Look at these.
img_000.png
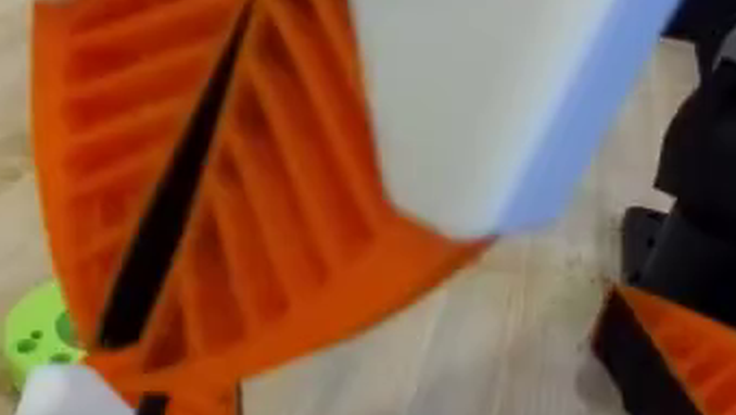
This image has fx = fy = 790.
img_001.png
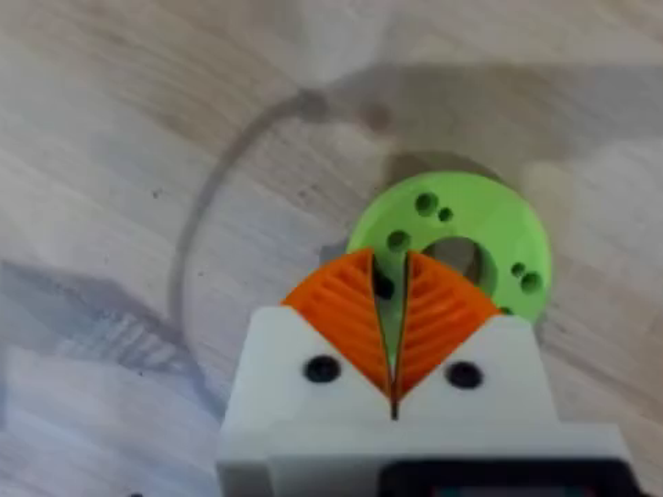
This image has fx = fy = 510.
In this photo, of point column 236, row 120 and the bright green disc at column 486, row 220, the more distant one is point column 236, row 120.
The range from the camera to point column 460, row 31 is 21 cm.
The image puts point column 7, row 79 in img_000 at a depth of 61 cm.
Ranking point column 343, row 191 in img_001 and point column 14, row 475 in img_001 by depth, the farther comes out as point column 14, row 475 in img_001.
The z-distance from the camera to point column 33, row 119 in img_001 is 24 cm.
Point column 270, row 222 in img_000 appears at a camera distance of 12 cm.
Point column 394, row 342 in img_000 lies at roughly 43 cm from the camera.
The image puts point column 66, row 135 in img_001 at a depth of 24 cm.
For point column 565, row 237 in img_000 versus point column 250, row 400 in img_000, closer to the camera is point column 250, row 400 in img_000.
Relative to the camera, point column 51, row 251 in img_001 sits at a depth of 25 cm.
